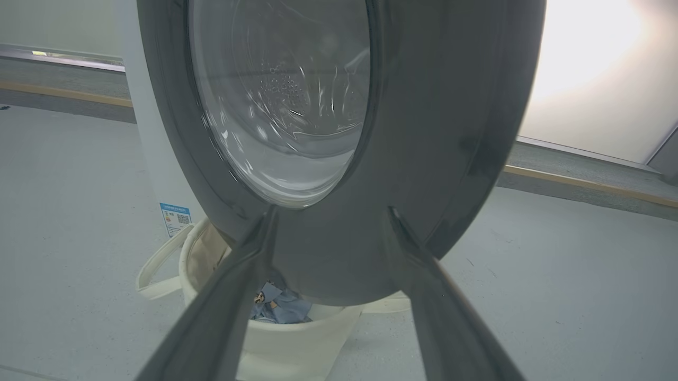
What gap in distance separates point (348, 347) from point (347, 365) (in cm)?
3.3

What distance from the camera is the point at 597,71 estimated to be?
113.6cm

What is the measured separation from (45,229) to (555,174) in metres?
1.776

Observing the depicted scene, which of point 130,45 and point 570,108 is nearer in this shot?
point 130,45

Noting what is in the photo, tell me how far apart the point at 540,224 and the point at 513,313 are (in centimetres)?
52.4

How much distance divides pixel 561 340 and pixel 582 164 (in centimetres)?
105.3

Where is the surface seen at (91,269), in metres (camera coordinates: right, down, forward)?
(-0.539, 0.187, 0.562)

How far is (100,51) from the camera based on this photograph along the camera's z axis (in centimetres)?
118.3

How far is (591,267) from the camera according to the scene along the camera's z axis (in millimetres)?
833

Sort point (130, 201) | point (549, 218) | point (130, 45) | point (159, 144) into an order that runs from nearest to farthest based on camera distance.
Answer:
1. point (130, 45)
2. point (159, 144)
3. point (130, 201)
4. point (549, 218)

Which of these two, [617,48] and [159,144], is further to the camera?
[617,48]

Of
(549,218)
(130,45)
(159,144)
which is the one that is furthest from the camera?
(549,218)

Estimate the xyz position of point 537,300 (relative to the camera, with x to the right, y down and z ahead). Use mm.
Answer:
(548, 317, 691)

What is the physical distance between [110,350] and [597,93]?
1.945 metres

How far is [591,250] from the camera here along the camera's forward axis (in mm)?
911

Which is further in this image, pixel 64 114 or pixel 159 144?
pixel 64 114

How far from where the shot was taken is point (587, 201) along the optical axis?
119.1 cm

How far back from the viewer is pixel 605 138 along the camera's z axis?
49.68 inches

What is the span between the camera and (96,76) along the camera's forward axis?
3.877 feet

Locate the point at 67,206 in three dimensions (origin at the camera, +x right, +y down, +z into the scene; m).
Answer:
(-0.741, 0.060, 0.699)

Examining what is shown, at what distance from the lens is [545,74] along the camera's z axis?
1204 mm

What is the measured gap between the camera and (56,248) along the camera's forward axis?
1.923ft

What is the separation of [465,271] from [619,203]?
106.2 cm
